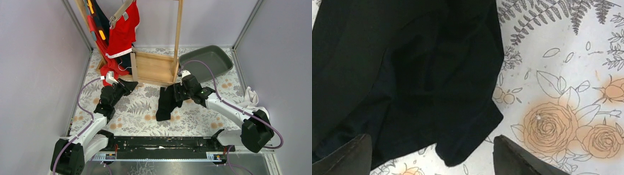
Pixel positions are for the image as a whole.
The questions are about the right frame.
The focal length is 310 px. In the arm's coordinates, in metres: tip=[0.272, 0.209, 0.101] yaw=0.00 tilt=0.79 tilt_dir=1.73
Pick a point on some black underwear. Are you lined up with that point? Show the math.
Black underwear: at (399, 58)
Spot straight below the gripper: (451, 115)
Gap right in the image ≈ -0.031 m
Gap up in the image ≈ 0.041 m
Image right, in the arm's axes = (cos(yaw), sin(yaw)) = (cos(0.00), sin(0.00)) = (1.000, 0.000)
Image up, in the arm's axes = (-sin(yaw), cos(yaw)) = (0.000, 1.000)
Move = gap right × image right + gap up × image up = -0.031 × (1.000, 0.000) + 0.041 × (0.000, 1.000) = (-0.031, 0.041) m
New position = tip + move = (0.272, 0.209) + (-0.031, 0.041) = (0.241, 0.250) m
Length of the move = √((-0.031)² + 0.041²) = 0.051 m
Lined up (within 0.02 m)? 0.051 ≥ 0.02, so no
